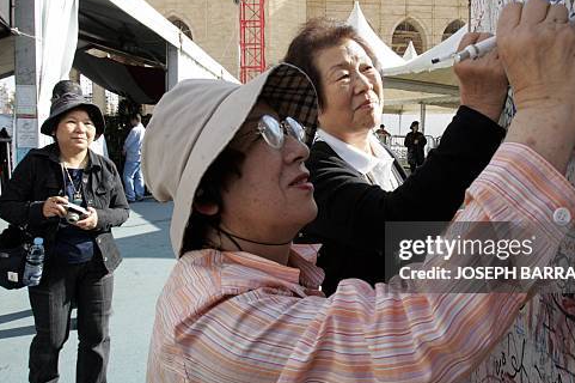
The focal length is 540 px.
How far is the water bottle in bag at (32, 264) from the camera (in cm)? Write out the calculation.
Edge pixels: (38, 236), (31, 286)
Physical size ≈ 28.5 cm
Apparent size = sqrt((38 - 31)^2 + (286 - 236)^2) = 50 px
Distance from the camera = focal length * physical size / apparent size = 540 * 28.5 / 50 = 307.8 cm
